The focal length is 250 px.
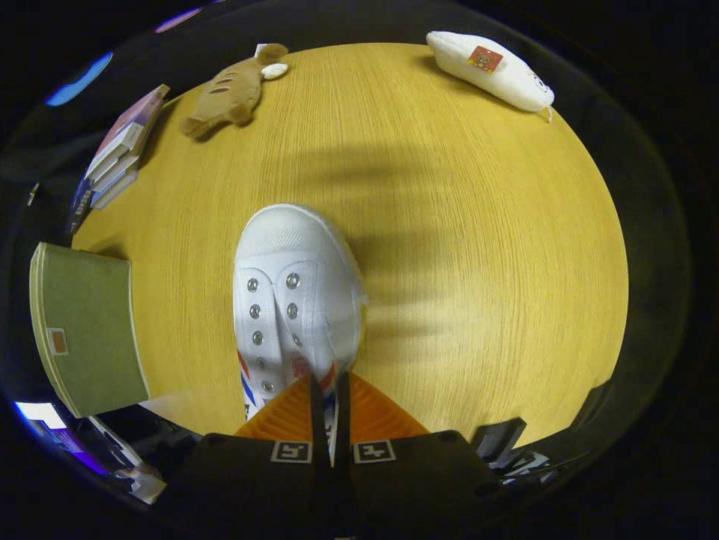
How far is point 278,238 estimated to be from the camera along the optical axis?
139mm

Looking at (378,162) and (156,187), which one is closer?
(378,162)

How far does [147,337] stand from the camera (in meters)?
0.25

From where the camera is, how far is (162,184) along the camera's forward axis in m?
0.27

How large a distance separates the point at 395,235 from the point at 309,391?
15.2 centimetres

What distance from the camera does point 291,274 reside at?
132mm

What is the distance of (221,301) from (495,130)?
370 mm

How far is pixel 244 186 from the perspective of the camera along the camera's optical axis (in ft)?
0.79

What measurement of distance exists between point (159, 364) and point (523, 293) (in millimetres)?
452

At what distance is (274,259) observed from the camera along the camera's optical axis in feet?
0.45

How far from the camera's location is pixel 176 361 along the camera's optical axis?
0.23 metres

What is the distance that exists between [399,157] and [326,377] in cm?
22.0

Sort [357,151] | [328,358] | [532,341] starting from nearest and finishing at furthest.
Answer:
[328,358]
[532,341]
[357,151]

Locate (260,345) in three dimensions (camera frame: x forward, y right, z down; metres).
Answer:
(0.133, -0.059, 0.052)

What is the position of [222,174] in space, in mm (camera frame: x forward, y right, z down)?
(251, -167, -140)

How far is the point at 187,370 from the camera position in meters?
0.23

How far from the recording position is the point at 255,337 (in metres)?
0.14

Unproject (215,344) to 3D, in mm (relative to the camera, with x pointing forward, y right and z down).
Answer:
(226, -158, 94)

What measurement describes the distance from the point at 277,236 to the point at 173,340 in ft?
0.81

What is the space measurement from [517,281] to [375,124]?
0.23 meters

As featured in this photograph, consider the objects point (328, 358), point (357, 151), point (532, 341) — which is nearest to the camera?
point (328, 358)

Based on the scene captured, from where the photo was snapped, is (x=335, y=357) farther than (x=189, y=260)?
No
